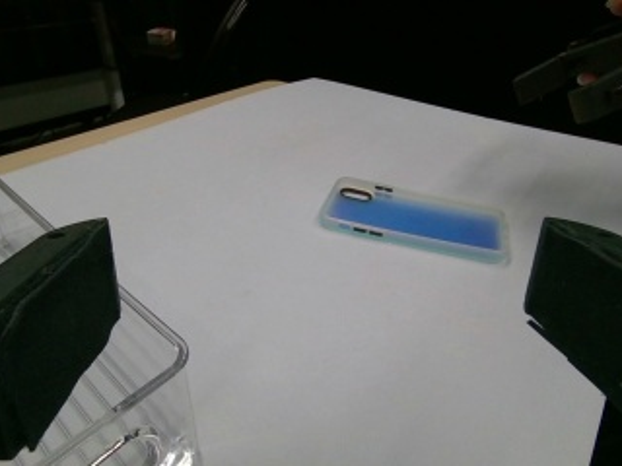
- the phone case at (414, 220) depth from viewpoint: 14.3 in
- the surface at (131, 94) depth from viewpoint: 76.0 in
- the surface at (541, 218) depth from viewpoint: 14.9 in
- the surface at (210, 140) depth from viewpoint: 19.2 in
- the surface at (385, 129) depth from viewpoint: 21.3 in
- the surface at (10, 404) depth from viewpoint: 2.3 in
